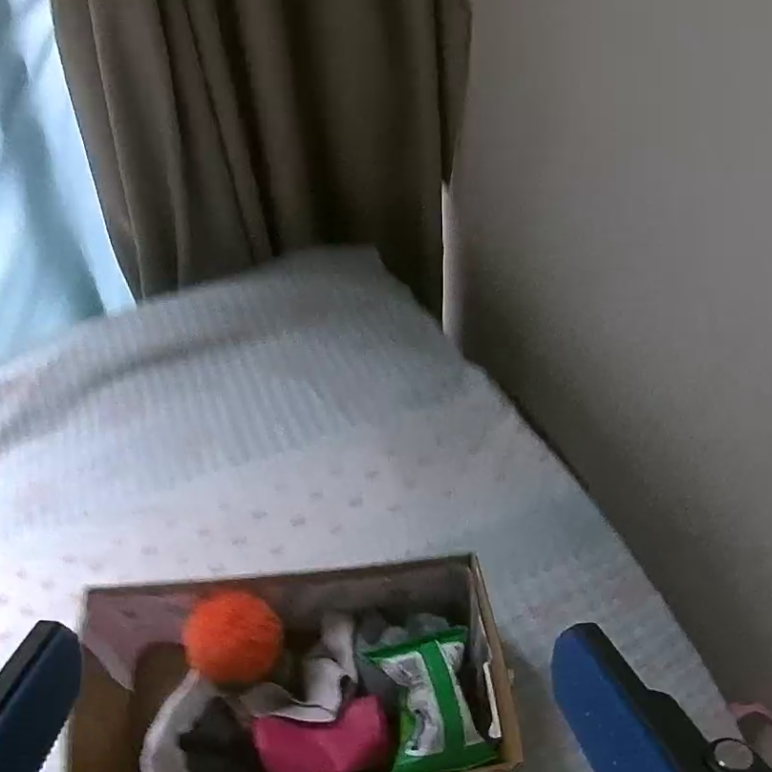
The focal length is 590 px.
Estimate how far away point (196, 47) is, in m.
0.635
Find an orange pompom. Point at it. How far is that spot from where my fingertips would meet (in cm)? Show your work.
Where the fingertips would meet: at (316, 626), depth ~ 12.9 cm
Orange pompom: at (233, 633), depth ~ 40.3 cm
Forward = object depth - fingertip depth = 40.3 - 12.9 = 27.4 cm
Right of the fingertips ~ -5.6 cm
Down from the fingertips ~ 8.4 cm
Total distance = sqrt(forward**2 + right**2 + down**2) = sqrt(27.4**2 + (-5.6)**2 + 8.4**2) = 29.2 cm
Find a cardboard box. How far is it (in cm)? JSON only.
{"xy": [127, 677], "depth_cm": 45.6}
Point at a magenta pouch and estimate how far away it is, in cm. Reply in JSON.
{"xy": [350, 746], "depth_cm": 37.0}
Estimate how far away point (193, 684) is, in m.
0.407
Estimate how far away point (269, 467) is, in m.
0.624
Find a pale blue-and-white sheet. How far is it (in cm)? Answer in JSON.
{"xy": [281, 418], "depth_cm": 67.0}
